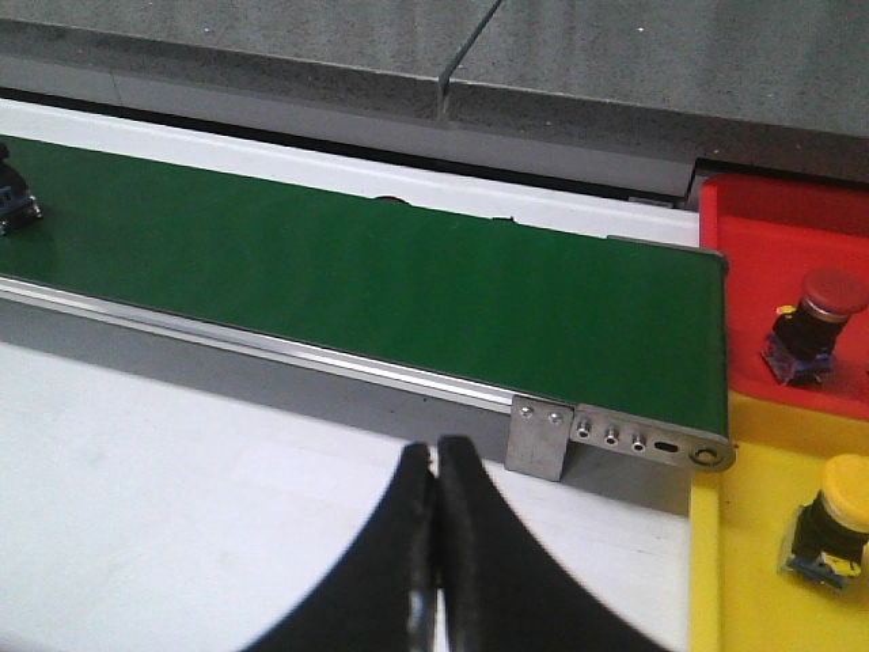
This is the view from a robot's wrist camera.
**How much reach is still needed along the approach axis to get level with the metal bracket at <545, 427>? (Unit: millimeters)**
221

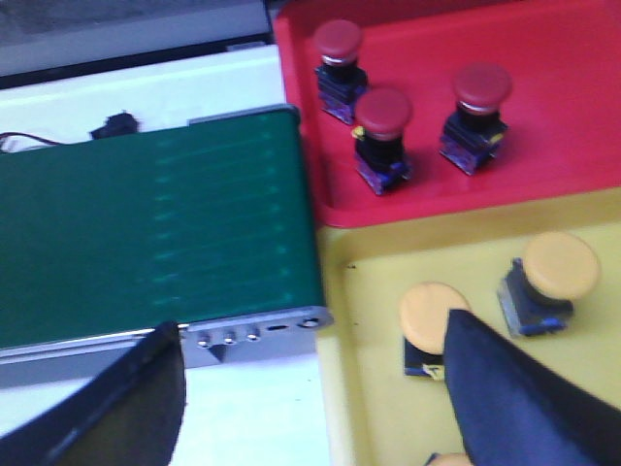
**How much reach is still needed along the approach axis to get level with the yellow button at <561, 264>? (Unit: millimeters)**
133

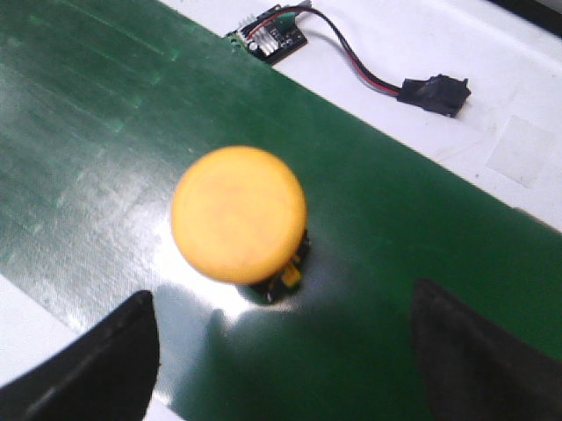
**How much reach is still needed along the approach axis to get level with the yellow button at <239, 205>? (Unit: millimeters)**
18

